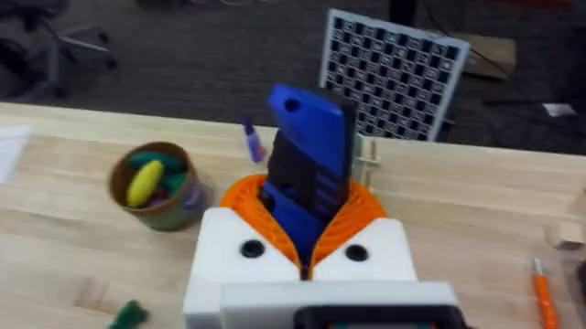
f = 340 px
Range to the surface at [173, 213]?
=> 55.5 cm.
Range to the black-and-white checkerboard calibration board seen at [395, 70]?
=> 156.5 cm.
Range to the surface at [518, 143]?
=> 178.8 cm.
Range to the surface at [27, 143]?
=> 75.4 cm.
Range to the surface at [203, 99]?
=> 218.4 cm.
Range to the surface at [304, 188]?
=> 16.6 cm.
